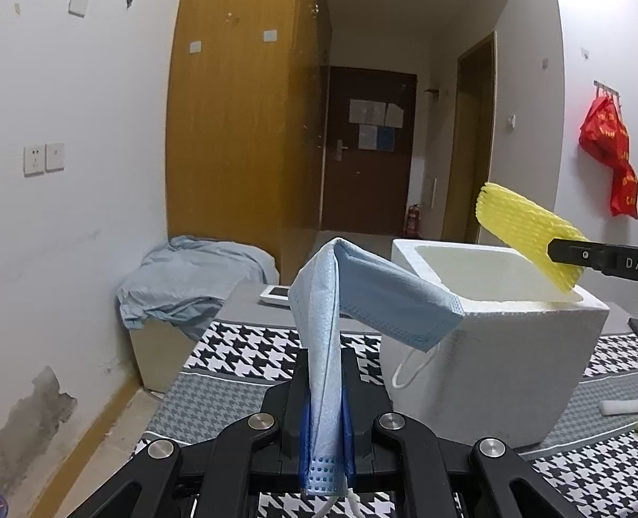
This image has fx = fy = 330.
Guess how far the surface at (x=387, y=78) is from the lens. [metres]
3.43 meters
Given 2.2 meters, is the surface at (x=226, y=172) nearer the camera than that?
Yep
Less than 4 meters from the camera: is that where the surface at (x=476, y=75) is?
Yep
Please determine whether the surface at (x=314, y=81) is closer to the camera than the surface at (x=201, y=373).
Nope
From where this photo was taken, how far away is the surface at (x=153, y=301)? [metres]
1.07 meters
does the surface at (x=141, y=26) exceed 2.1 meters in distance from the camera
Nope
